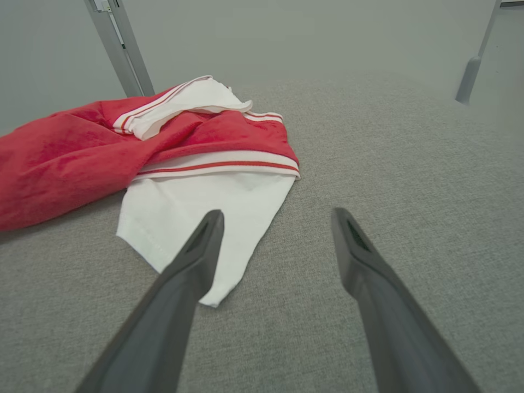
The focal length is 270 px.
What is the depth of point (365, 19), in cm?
69.4
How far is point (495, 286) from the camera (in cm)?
16.0
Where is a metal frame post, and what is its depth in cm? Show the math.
Location: (120, 49)
Endpoints: (106, 52), (135, 40)
Apparent size = sqrt((135 - 106)^2 + (52 - 40)^2) = 31 px
Actual size: about 7.5 cm
Depth = focal length * actual size / apparent size = 270 * 7.5 / 31 = 65.3 cm
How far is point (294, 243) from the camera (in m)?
0.189
